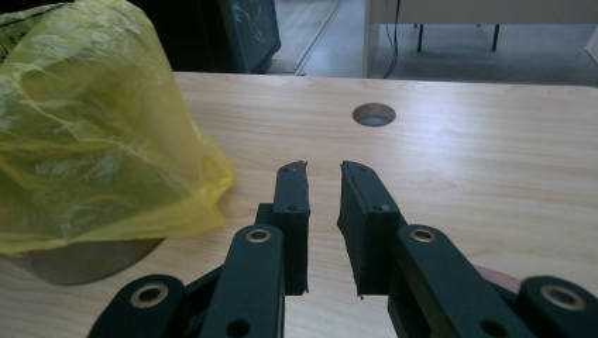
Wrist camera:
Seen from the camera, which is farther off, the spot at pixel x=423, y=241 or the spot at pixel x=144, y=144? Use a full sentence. For the spot at pixel x=423, y=241 versus the spot at pixel x=144, y=144, the deeper object is the spot at pixel x=144, y=144.
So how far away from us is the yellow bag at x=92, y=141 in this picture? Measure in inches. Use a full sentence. The yellow bag at x=92, y=141 is at a depth of 7.1 inches.
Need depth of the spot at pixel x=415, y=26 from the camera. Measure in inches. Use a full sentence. Looking through the camera, the spot at pixel x=415, y=26 is about 86.4 inches away.
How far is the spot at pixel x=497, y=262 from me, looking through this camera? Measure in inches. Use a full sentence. From the viewpoint of this photo, the spot at pixel x=497, y=262 is 8.5 inches away.
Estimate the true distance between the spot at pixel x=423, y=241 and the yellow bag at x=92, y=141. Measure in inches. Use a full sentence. In the real scene, the spot at pixel x=423, y=241 and the yellow bag at x=92, y=141 are separated by 7.5 inches, point to point.
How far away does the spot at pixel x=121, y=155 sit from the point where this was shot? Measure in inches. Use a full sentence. Seen from the camera, the spot at pixel x=121, y=155 lies at a depth of 7.5 inches.
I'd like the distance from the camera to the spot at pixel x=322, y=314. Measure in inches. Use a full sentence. The camera is separated from the spot at pixel x=322, y=314 by 8.0 inches.
